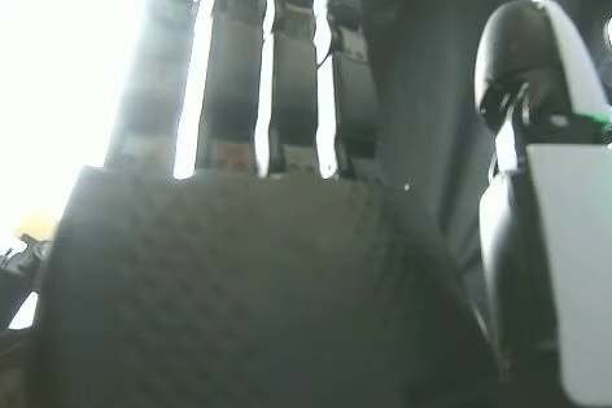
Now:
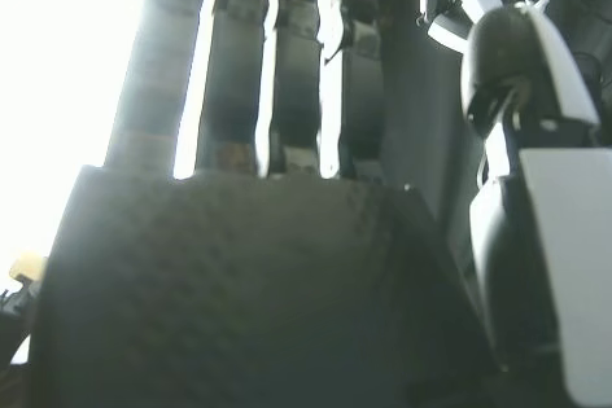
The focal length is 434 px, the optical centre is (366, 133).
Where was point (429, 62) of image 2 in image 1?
[442, 52]
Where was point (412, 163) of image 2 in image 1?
[418, 153]
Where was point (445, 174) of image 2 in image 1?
[450, 165]
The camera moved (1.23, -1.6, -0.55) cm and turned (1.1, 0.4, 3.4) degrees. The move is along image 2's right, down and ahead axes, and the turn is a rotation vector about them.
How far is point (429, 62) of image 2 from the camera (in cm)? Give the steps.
Same point in image 1: (442, 52)
Lens distortion: small
Corrected for the turn = (442, 52) rotated by (-1.1, -0.4, -3.4) degrees = (434, 56)
Disparity in y = 56 - 62 = -6 px, too small to triangulate
Depth ≈ 122.2 cm
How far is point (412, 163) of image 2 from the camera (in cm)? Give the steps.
Same point in image 1: (418, 153)
Lens distortion: small
Corrected for the turn = (418, 153) rotated by (-1.1, -0.4, -3.4) degrees = (416, 158)
Disparity in y = 158 - 163 = -5 px, too small to triangulate
Depth ≈ 134.4 cm
